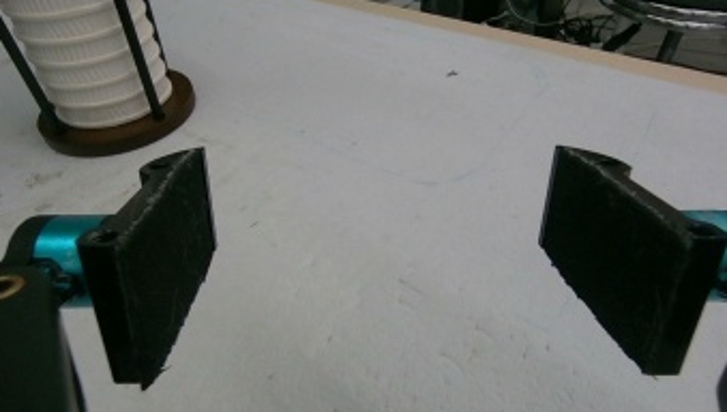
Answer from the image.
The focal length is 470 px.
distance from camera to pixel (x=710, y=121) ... 30.5 centimetres
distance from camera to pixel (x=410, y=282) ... 21.5 centimetres
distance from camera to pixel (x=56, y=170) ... 28.3 centimetres
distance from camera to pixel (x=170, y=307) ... 8.7 centimetres
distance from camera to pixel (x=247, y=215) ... 24.9 centimetres
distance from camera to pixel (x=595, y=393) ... 17.5 centimetres
